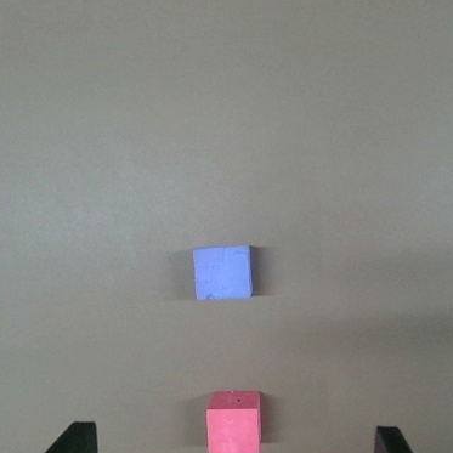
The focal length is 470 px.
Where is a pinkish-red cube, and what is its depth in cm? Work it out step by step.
Position in the image: (233, 424)
Endpoints: (207, 425), (261, 425)
Size in the image = 261 - 207 = 54 px
Real size ≈ 6.3 cm
Distance from the camera = focal length * real size / size in the image = 470 * 6.3 / 54 = 54.8 cm
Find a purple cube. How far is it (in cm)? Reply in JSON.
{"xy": [221, 272], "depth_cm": 52.6}
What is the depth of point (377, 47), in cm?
56.0
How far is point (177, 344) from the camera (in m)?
0.60
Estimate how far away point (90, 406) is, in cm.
60.7
